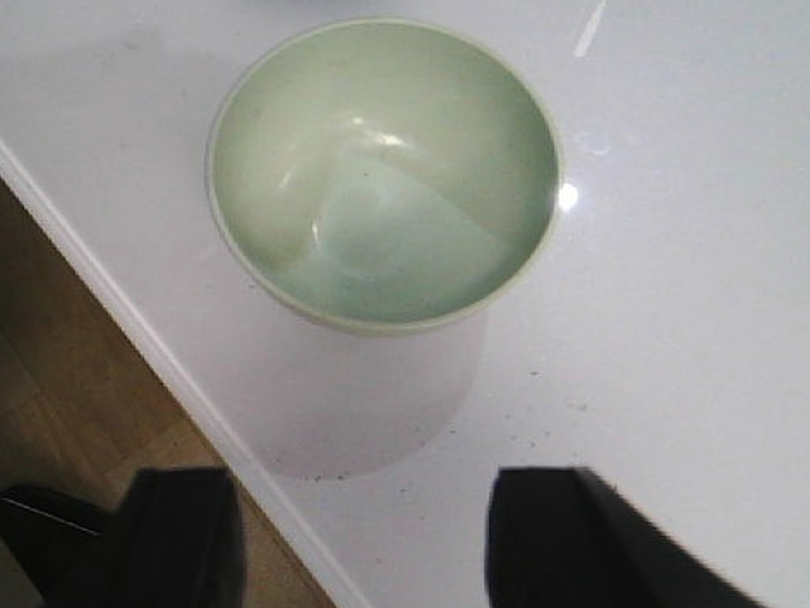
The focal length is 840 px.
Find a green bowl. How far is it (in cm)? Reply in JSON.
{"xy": [386, 162], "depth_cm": 37.3}
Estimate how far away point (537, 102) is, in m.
0.322
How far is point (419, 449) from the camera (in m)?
0.346
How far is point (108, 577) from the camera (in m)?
0.088
